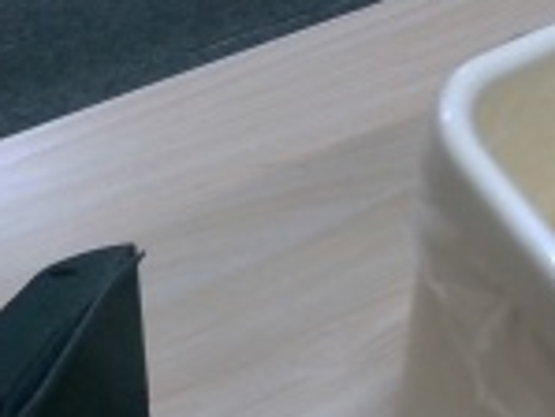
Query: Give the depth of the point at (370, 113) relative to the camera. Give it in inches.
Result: Approximately 15.7 inches.
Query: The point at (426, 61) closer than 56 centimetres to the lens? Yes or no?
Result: yes
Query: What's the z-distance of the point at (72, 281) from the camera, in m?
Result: I'd estimate 0.089 metres.
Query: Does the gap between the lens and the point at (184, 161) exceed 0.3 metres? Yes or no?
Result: yes
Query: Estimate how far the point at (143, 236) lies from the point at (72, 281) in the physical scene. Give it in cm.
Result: Around 26.4 centimetres.
